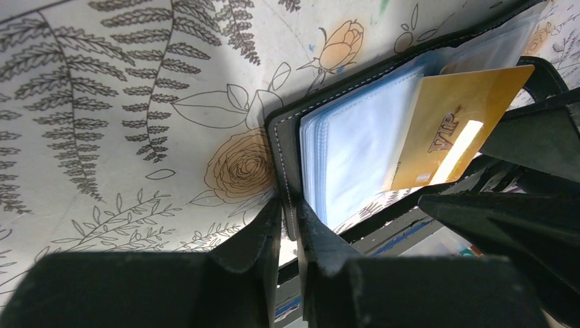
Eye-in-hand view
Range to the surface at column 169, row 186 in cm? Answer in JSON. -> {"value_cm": 10.7}
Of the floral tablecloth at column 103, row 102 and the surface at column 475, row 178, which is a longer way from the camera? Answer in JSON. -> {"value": "surface at column 475, row 178"}
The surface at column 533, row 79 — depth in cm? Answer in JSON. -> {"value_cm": 17.5}
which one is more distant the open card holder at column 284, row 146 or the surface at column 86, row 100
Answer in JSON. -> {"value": "open card holder at column 284, row 146"}
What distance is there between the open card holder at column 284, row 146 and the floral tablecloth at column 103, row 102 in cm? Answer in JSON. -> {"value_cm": 6.3}
